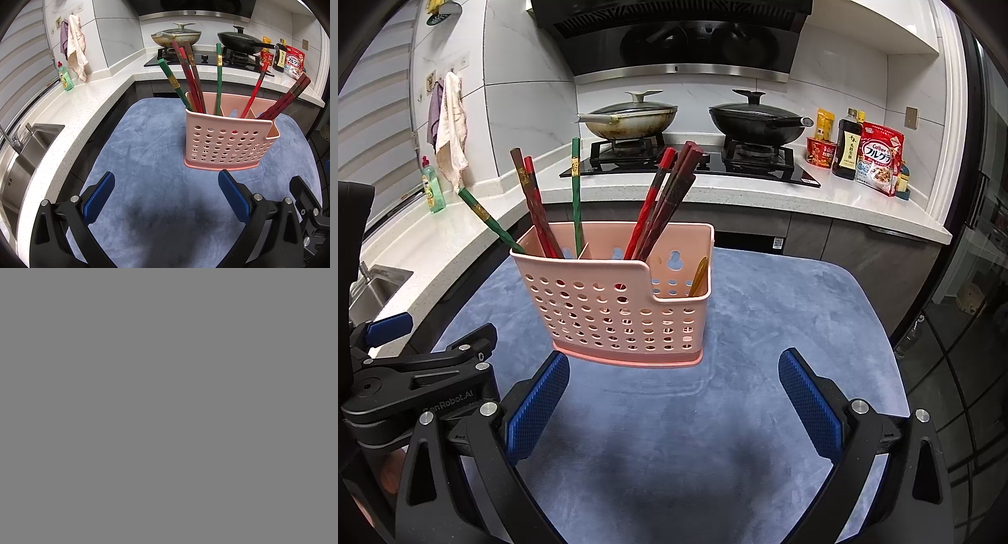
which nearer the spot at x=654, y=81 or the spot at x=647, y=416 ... the spot at x=647, y=416
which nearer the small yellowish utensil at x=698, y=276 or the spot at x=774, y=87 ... the small yellowish utensil at x=698, y=276
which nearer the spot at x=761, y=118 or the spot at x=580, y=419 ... the spot at x=580, y=419
